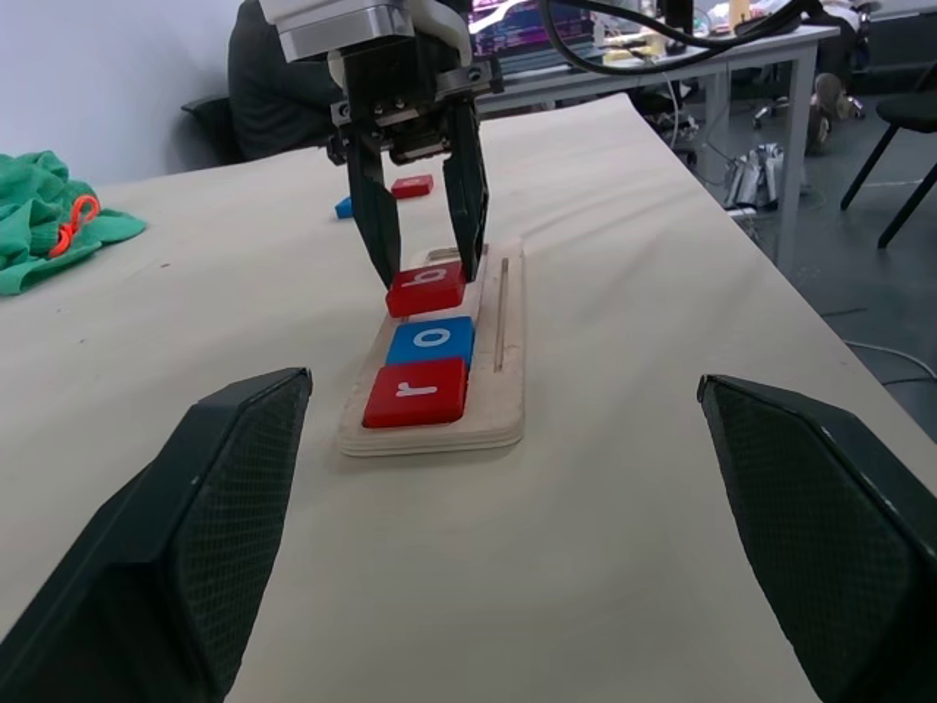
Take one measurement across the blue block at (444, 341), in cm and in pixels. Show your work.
Actual span ≈ 3.2 cm
Edges: (393, 341), (473, 341)
Span in the image = 473 − 393 = 80 px
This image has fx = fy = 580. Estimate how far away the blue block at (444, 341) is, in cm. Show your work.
Distance = focal length × actual span / span in the image = 580 × 3.2 / 80 = 23.2 cm
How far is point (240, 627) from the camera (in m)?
0.072
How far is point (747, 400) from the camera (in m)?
0.088
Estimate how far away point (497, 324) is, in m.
0.231
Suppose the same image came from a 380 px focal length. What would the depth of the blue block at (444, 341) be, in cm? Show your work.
Distance = focal length × actual span / span in the image = 380 × 3.2 / 80 = 15.2 cm
